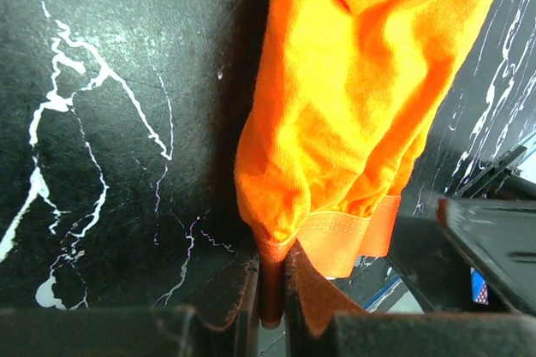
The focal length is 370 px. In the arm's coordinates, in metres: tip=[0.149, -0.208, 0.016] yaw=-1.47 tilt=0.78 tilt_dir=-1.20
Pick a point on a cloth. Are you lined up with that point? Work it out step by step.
Cloth: pixel (341, 116)
Spot straight below the gripper: (261, 232)
Gap right in the picture ≈ 0.014 m
Gap up in the picture ≈ 0.056 m
Picture right, in the arm's axes = (cos(yaw), sin(yaw)) = (cos(-1.47), sin(-1.47)) = (0.101, -0.995)
Picture up, in the arm's axes = (-sin(yaw), cos(yaw)) = (0.995, 0.101)
Move = gap right × picture right + gap up × picture up = 0.014 × (0.101, -0.995) + 0.056 × (0.995, 0.101) = (0.057, -0.008) m
Goal = tip + move = (0.149, -0.208) + (0.057, -0.008) = (0.206, -0.216) m
Length of the move = √(0.057² + (-0.008)²) = 0.058 m
Lined up (within 0.02 m)? 0.058 ≥ 0.02, so no
